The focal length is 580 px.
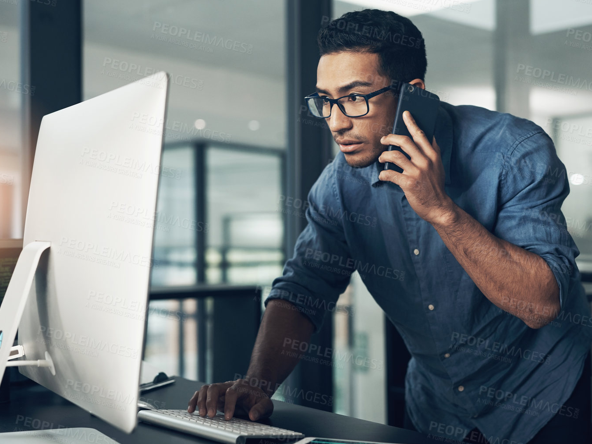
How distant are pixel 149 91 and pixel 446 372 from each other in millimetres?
1037

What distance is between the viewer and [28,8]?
1918 millimetres

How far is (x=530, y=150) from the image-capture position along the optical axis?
127cm

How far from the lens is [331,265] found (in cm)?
152

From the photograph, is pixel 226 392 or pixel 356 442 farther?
pixel 226 392

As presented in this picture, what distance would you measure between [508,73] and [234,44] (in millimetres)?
2574

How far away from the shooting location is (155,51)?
4.22 meters

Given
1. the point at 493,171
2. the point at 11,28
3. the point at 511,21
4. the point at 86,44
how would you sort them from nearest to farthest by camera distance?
the point at 493,171 < the point at 11,28 < the point at 511,21 < the point at 86,44

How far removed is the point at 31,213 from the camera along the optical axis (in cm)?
107

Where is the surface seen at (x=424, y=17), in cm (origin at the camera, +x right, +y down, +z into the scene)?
(61, -98, 275)

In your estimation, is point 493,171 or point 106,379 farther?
point 493,171

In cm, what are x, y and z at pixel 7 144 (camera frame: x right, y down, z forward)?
(-115, -31, 241)

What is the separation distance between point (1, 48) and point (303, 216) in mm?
1383

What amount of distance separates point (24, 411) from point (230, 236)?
4784 mm

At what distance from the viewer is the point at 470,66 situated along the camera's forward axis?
2695 millimetres

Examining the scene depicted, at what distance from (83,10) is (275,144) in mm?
4159

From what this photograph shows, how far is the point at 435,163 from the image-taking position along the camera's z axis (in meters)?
1.13

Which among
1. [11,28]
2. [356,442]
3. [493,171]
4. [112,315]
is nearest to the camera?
[112,315]

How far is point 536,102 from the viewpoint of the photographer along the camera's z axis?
255 cm

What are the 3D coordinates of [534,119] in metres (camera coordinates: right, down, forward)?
(1.07, -0.46, 2.56)

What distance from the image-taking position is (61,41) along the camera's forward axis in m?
1.97

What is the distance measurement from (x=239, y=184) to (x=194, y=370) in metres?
1.96
